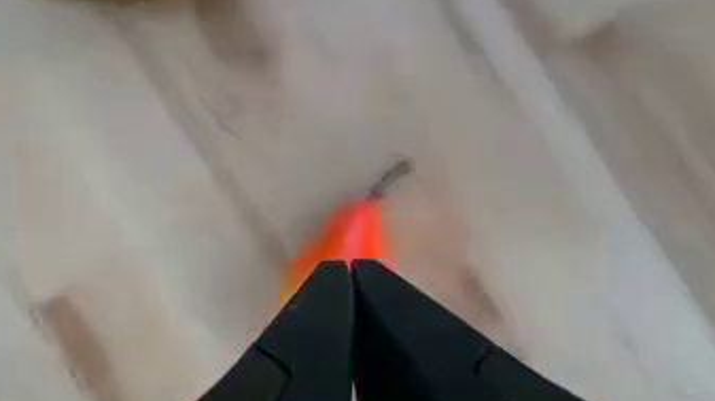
Input: What distance separates the small orange fruit seen at column 342, row 234 from the camera (metres)? Digits only.
Output: 0.198
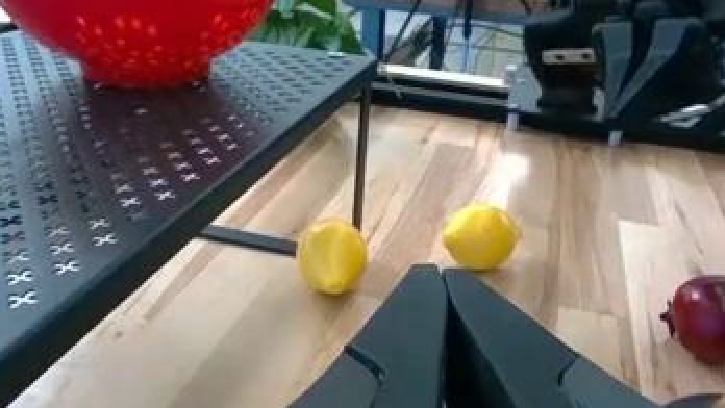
Input: What distance separates the surface at column 698, row 227 from the camera (metres)? Digits only.
Output: 0.532
